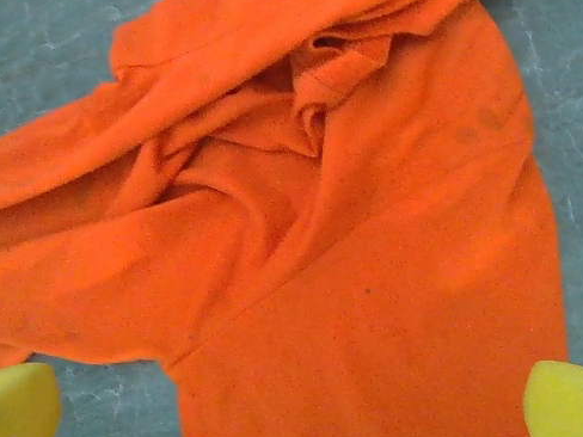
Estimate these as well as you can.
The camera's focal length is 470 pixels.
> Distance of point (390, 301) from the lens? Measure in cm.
Around 21.2 centimeters.
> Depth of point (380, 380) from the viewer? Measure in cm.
Around 20.3 centimeters.
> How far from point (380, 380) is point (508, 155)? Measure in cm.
Around 11.4 centimeters.
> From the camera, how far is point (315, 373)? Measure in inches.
Around 8.4 inches.
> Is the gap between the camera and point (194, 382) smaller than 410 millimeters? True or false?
True.
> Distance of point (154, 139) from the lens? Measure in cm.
Around 24.8 centimeters.
